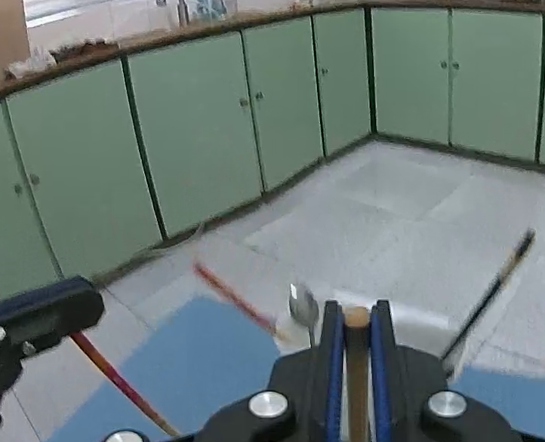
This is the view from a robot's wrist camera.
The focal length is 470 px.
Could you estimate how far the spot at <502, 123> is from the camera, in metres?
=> Roughly 1.93 m
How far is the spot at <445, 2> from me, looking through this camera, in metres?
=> Roughly 1.88 m
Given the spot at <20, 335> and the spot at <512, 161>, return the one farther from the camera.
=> The spot at <512, 161>
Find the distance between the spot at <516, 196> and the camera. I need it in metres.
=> Roughly 1.74 m
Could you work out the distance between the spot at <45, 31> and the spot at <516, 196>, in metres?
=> Roughly 2.10 m
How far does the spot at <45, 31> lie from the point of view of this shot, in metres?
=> Roughly 1.66 m
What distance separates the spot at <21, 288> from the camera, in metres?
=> Roughly 1.36 m
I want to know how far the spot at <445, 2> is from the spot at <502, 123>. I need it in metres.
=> Roughly 0.64 m
